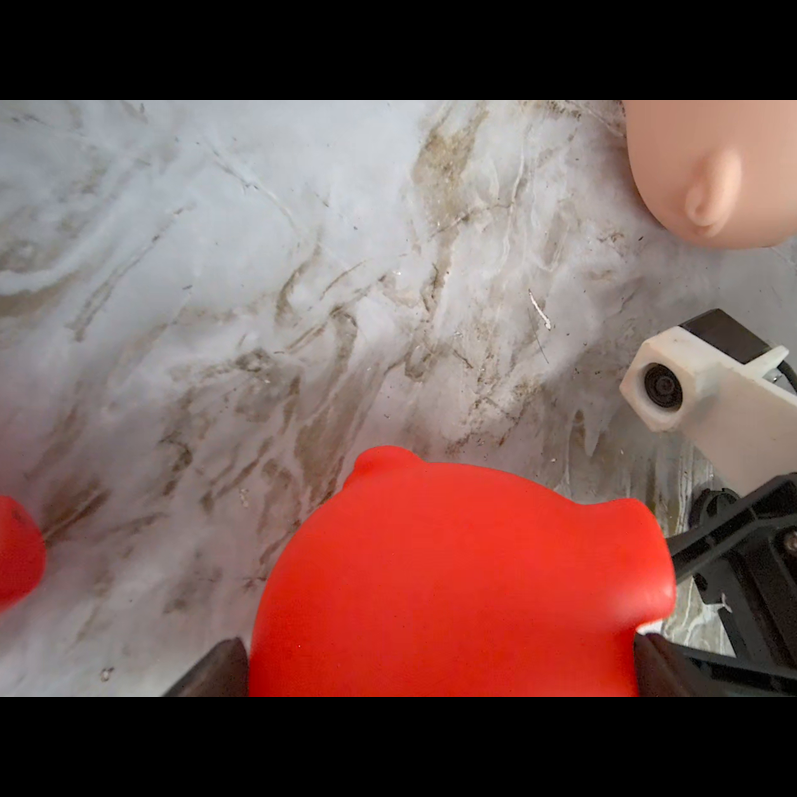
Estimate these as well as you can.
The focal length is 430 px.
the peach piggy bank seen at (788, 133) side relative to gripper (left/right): right
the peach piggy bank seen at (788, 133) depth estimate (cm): 14.9
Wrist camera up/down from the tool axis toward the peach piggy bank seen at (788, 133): up
